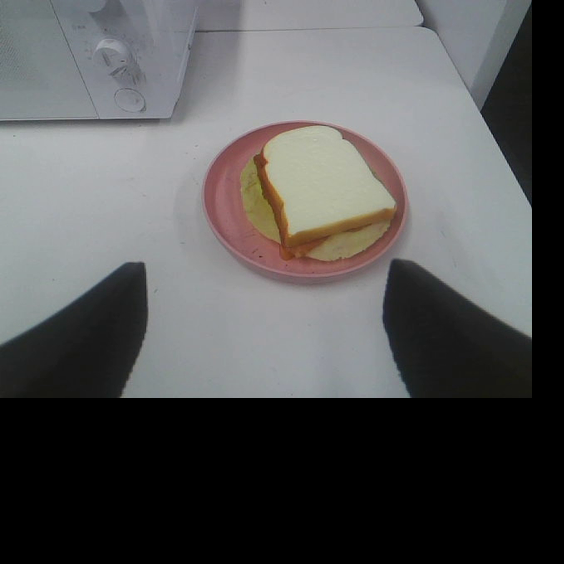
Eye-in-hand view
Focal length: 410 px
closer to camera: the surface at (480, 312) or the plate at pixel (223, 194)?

The surface at (480, 312)

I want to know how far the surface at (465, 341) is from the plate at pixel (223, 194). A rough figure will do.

15 in

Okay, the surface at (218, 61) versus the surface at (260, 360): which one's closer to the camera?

The surface at (260, 360)

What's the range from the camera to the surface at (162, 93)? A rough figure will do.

20 in

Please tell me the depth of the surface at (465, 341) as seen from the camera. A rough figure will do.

3 in

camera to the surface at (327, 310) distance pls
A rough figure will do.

15 in

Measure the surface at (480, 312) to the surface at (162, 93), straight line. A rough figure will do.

18 in

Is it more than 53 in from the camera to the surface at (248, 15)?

No

